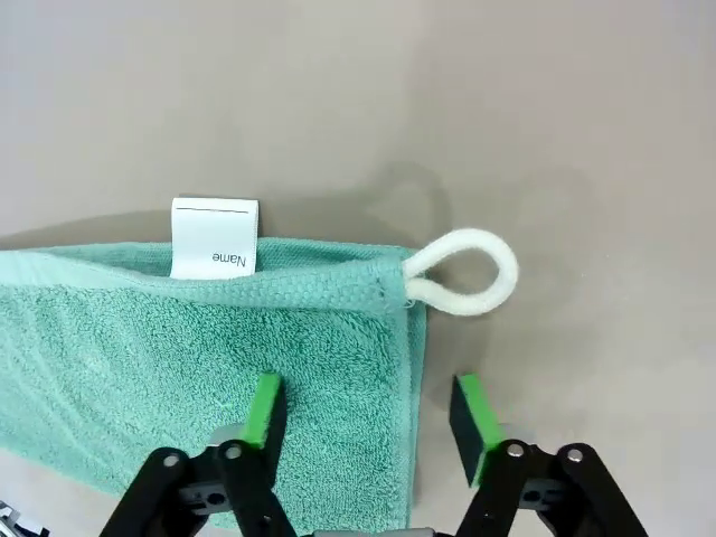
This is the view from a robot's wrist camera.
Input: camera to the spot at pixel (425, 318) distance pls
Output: 134mm
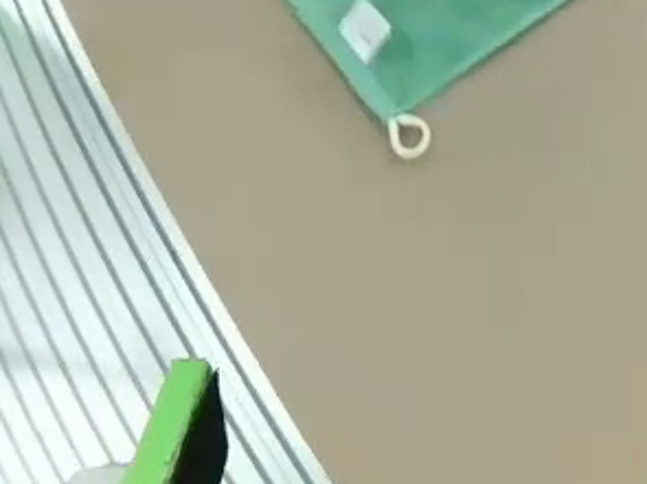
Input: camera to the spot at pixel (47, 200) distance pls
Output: 750mm
